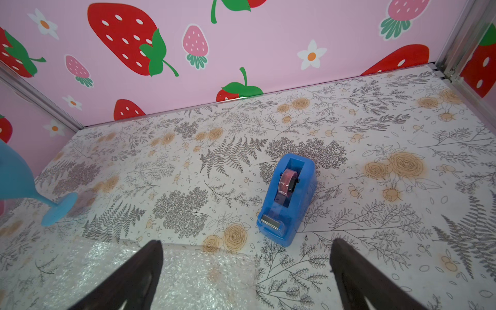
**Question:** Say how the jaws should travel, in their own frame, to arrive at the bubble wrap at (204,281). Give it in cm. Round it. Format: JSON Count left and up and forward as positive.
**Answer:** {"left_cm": 6, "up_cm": -18, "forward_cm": 8}

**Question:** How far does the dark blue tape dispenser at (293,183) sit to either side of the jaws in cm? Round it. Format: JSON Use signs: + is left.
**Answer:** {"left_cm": -7}

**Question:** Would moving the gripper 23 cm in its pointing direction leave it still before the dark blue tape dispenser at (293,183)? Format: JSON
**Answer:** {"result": false}

